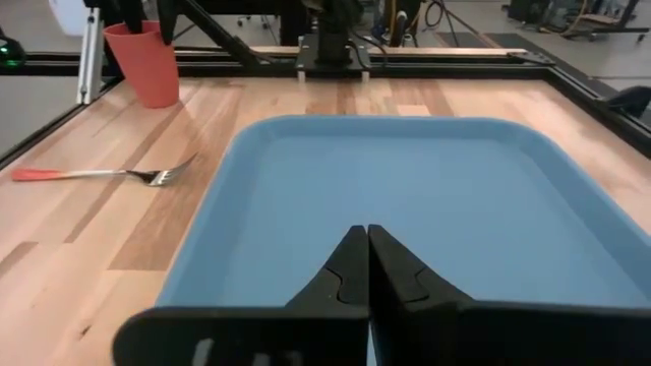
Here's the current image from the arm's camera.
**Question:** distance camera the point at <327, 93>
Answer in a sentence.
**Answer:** The distance from the camera to the point at <327, 93> is 20.5 inches.

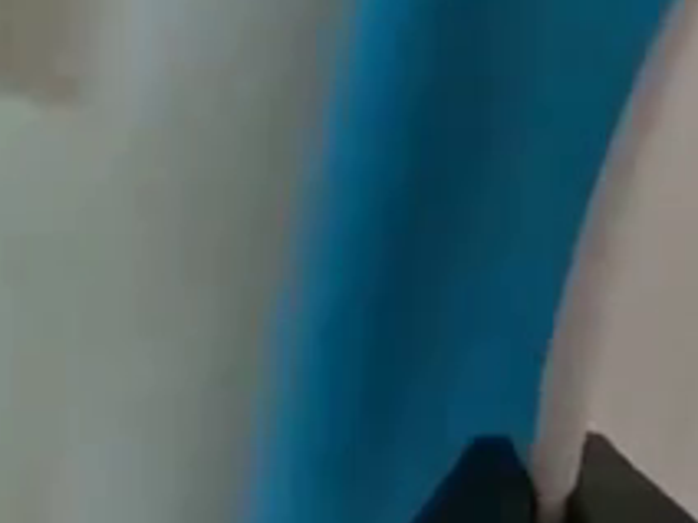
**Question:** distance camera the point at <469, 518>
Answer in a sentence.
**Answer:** The distance from the camera to the point at <469, 518> is 3.2 inches.

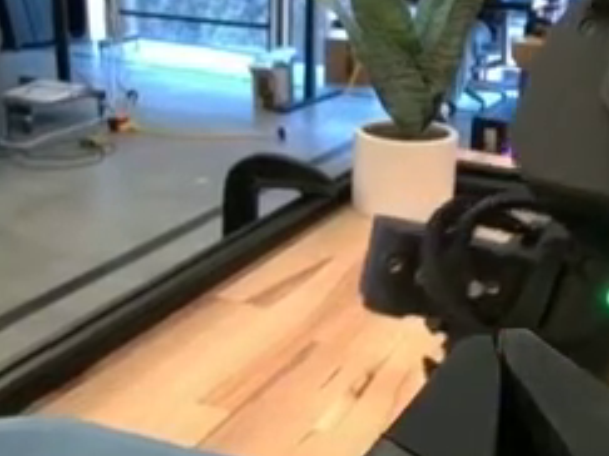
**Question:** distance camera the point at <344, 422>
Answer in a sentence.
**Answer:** The distance from the camera to the point at <344, 422> is 16.8 inches.

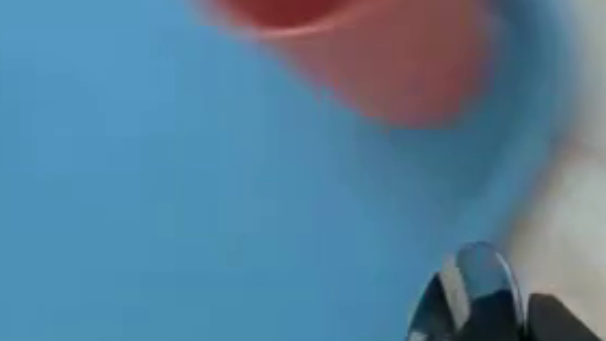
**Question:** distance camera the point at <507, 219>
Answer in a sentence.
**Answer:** The distance from the camera to the point at <507, 219> is 9.8 inches.

